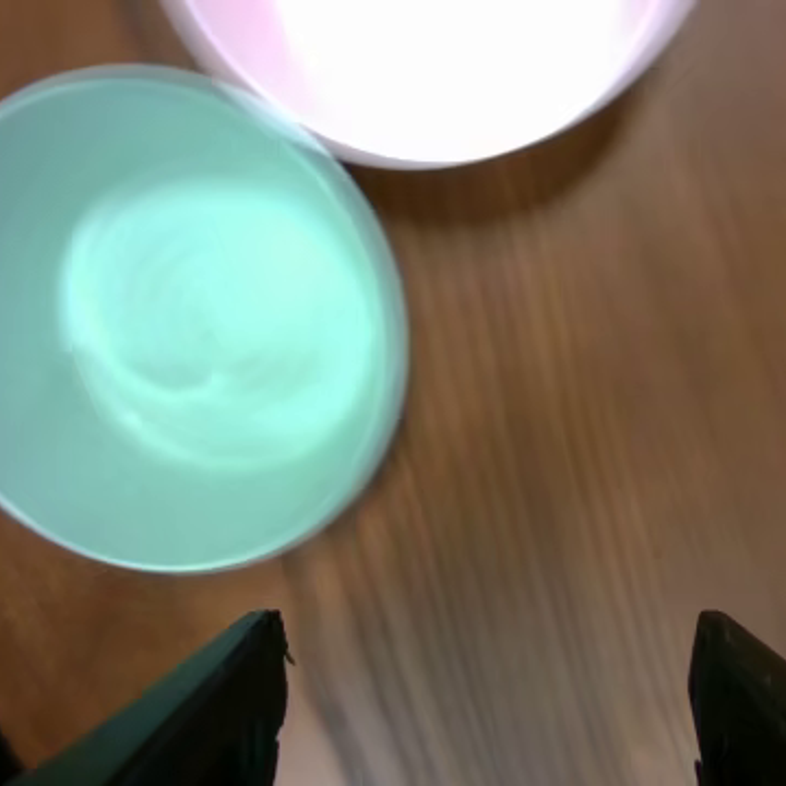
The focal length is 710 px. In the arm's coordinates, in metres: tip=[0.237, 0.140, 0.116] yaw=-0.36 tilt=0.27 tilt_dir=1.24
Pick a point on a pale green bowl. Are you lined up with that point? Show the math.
Pale green bowl: at (153, 306)
Where the gripper would land: (494, 423)
Error right in the image ≈ -0.105 m
Error up in the image ≈ 0.036 m
Image right, in the arm's axes = (cos(yaw), sin(yaw)) = (cos(-0.36), sin(-0.36)) = (0.936, -0.352)
Image up, in the arm's axes = (-sin(yaw), cos(yaw)) = (0.352, 0.936)
Move = error right × image right + error up × image up = -0.105 × (0.936, -0.352) + 0.036 × (0.352, 0.936) = (-0.086, 0.071) m
Goal = tip + move = (0.237, 0.140) + (-0.086, 0.071) = (0.151, 0.211) m
Distance to move = √((-0.086)² + 0.071²) = 0.112 m
Lined up (within 0.02 m)? 0.112 ≥ 0.02, so no
